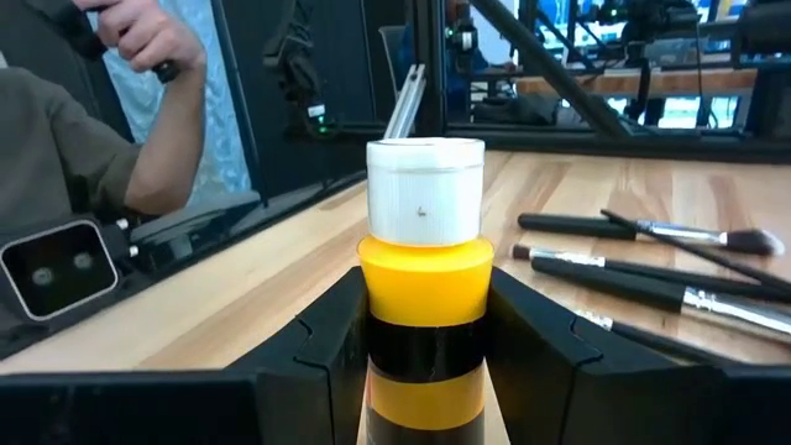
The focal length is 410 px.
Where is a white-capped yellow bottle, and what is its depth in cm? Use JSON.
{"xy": [424, 251], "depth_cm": 8.6}
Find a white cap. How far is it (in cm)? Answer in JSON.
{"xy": [424, 168], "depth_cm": 8.0}
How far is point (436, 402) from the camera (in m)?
0.088
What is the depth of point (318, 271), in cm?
25.3
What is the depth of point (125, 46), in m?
0.482
